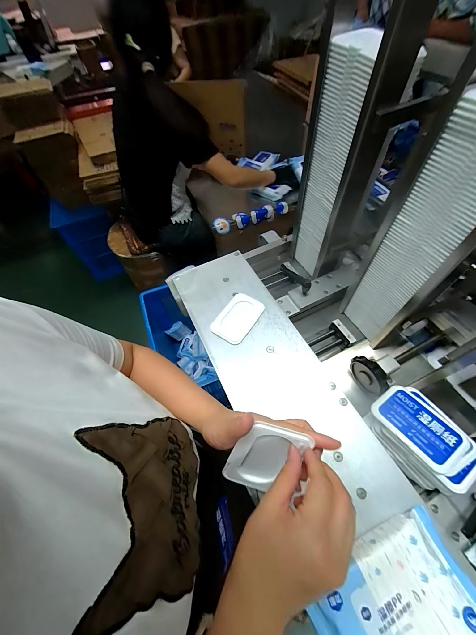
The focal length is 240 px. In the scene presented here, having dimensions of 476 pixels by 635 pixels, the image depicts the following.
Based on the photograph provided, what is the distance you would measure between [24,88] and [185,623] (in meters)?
2.165

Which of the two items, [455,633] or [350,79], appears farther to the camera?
[350,79]

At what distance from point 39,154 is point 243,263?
159.6 centimetres

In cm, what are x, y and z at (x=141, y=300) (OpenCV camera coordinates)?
(-45.6, -8.1, 114.0)

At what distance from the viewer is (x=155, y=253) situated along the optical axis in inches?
48.00

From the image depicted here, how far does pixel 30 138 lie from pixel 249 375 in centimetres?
180.8

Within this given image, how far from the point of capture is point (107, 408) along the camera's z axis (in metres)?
0.226

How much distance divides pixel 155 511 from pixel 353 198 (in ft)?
1.755

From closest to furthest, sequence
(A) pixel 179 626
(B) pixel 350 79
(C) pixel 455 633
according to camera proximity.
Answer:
1. (A) pixel 179 626
2. (C) pixel 455 633
3. (B) pixel 350 79

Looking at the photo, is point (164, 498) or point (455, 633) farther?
point (455, 633)

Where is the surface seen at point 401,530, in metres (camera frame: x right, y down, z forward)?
(0.196, 0.256, 0.290)

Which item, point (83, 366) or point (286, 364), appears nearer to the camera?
point (83, 366)

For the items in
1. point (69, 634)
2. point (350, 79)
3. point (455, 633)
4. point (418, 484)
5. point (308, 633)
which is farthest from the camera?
point (308, 633)

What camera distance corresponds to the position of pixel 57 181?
142.8 cm

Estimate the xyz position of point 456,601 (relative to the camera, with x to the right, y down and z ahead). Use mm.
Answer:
(233, 303, 258)

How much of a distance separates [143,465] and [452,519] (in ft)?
1.334

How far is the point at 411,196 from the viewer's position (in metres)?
0.309

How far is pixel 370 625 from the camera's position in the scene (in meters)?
0.252

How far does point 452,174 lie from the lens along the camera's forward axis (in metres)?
0.266

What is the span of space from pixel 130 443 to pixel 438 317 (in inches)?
20.40

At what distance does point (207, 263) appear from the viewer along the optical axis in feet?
1.941

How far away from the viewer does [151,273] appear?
1.317 meters

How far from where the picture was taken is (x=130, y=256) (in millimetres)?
1229
